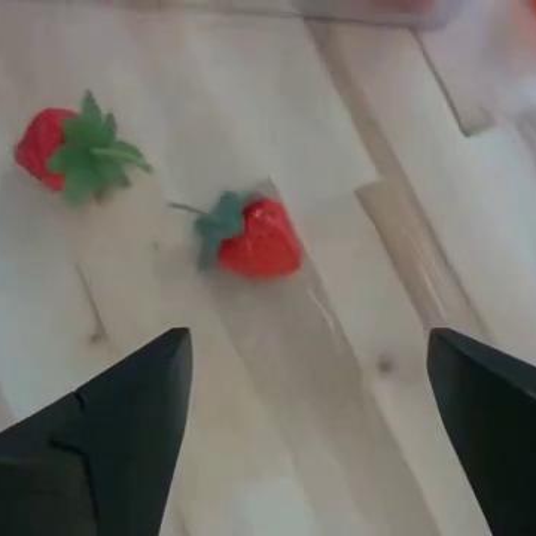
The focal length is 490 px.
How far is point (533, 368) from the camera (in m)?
0.09
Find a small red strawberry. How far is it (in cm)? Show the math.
Pixel: (73, 154)
Opposite edges: (43, 111), (105, 191)
Span in pixels = sqrt((105 - 43)^2 + (191 - 111)^2) = 101 px
Physical span ≈ 3.8 cm
Depth = focal length * physical span / span in pixels = 490 * 3.8 / 101 = 18.4 cm
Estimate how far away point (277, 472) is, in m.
0.20
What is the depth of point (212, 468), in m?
0.20
